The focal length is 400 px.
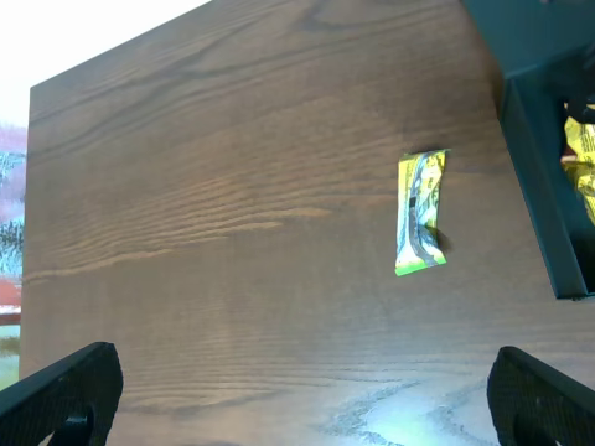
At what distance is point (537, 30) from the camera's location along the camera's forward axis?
1.101 ft

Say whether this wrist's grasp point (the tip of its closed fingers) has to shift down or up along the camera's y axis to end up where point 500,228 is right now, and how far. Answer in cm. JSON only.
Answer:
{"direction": "up", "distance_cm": 2.9}

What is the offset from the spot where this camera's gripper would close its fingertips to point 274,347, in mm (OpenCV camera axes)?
(-25, 103, 348)

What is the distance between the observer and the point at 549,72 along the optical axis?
323 millimetres

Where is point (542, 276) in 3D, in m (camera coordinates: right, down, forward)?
(0.219, 0.048, 0.356)

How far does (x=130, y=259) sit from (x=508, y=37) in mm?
502

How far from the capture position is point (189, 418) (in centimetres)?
46.7

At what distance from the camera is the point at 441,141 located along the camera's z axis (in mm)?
412

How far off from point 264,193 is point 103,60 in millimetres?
391

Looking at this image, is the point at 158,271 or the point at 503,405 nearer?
the point at 503,405

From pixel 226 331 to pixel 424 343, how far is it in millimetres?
222

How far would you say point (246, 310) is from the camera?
0.46 metres

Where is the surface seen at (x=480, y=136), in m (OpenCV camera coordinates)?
(0.182, -0.086, 0.399)

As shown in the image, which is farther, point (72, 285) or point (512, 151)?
point (72, 285)

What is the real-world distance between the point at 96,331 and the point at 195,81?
14.53 inches

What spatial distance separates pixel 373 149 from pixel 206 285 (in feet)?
0.83

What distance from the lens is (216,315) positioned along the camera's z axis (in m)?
0.48

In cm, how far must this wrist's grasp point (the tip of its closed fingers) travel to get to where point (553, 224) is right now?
29.5

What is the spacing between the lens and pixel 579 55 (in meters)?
0.31

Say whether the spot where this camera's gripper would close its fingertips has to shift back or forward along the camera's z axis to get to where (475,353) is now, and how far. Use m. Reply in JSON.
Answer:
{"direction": "forward", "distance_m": 0.271}

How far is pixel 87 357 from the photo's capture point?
0.275 ft

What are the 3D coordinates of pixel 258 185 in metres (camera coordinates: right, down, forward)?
(-0.047, -0.046, 0.489)

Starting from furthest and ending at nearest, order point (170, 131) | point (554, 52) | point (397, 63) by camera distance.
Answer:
point (170, 131)
point (397, 63)
point (554, 52)

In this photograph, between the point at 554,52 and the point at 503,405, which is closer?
the point at 503,405

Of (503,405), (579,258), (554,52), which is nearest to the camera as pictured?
(503,405)

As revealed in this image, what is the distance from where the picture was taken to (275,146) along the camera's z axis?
1.605 ft

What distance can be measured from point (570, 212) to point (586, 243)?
0.098 feet
